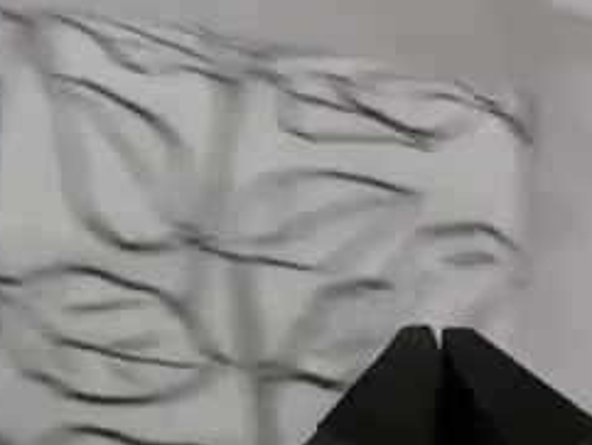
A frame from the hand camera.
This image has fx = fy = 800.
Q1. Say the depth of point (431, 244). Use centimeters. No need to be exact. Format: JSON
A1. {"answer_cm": 19}

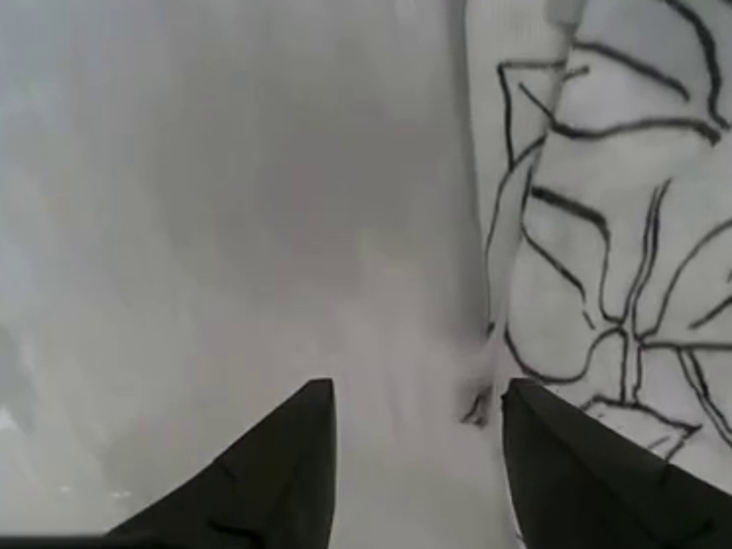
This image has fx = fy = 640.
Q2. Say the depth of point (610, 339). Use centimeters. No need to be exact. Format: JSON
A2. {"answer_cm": 12}

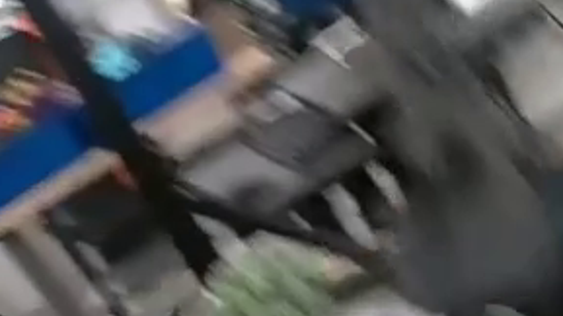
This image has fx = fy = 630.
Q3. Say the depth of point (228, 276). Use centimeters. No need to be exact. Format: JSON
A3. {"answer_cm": 70}

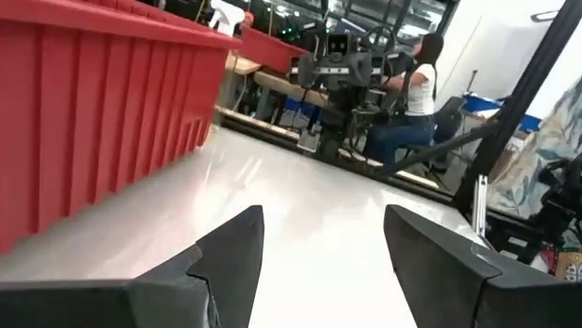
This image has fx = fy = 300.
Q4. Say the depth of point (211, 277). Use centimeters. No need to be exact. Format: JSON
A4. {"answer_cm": 6}

